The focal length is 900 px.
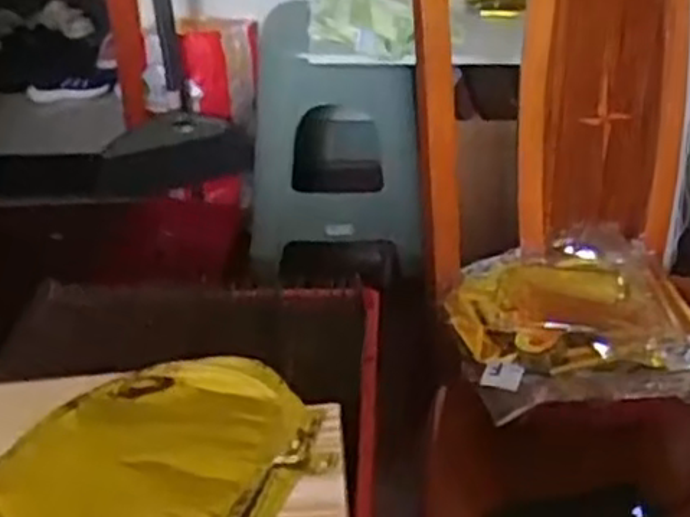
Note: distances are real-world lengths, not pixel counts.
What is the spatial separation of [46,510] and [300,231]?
60.79 inches

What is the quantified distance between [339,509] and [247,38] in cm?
177.3

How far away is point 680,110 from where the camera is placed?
1.07m

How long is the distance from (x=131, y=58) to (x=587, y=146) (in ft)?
4.54

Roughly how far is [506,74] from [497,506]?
44.49 inches

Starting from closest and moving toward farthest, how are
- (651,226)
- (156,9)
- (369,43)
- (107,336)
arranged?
1. (107,336)
2. (651,226)
3. (369,43)
4. (156,9)

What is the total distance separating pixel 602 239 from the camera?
1.05m

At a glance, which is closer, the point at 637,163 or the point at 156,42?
the point at 637,163

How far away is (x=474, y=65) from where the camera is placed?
5.746ft

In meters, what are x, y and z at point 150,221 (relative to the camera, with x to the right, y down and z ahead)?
(-0.443, -0.090, 2.175)

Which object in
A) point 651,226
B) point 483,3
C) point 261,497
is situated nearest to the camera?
point 261,497

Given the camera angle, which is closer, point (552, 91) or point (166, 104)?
point (552, 91)

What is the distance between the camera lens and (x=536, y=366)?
881mm

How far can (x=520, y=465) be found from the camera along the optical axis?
2.779 ft

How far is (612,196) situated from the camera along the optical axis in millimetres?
1114

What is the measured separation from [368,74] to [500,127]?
33.9cm

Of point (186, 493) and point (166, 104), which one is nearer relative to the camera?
point (186, 493)

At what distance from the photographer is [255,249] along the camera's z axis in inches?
82.27

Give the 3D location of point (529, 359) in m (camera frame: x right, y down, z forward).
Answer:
(0.183, 0.100, 0.888)

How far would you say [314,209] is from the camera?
1.97 meters

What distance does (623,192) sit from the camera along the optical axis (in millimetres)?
1113

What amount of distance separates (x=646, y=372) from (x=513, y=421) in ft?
0.48

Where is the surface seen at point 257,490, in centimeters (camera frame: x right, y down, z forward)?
(-3.9, 10.7, 43.9)
